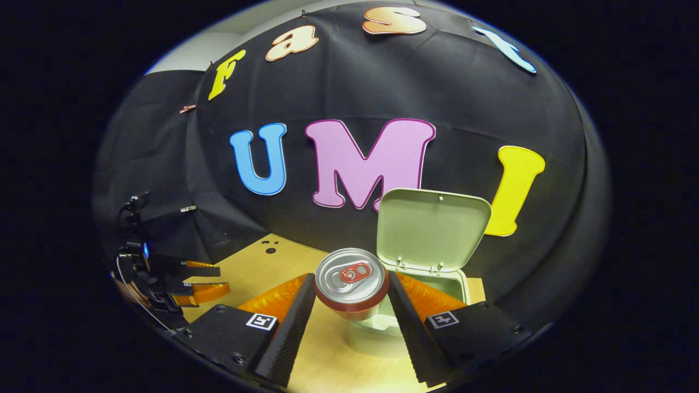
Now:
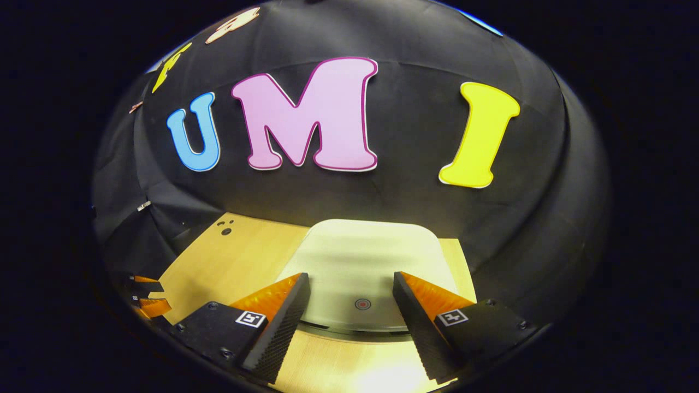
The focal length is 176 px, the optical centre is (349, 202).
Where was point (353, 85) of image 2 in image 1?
[414, 147]
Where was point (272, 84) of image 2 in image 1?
[345, 133]
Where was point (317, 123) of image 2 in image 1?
[381, 177]
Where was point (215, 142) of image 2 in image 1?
[282, 172]
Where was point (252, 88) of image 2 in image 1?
[325, 132]
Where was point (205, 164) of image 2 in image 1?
[267, 189]
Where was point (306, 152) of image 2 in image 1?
[367, 199]
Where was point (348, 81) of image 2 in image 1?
[411, 143]
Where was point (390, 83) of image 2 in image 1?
[443, 146]
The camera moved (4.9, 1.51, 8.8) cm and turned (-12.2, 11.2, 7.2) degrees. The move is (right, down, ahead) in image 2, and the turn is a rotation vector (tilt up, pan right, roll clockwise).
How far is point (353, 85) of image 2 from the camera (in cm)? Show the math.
In image 1: (414, 147)
Lens distortion: too large to triangulate
Depth by eye ≈ 26.4 cm
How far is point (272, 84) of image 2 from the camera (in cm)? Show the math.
In image 1: (345, 133)
Lens distortion: too large to triangulate
Depth by eye ≈ 26.9 cm
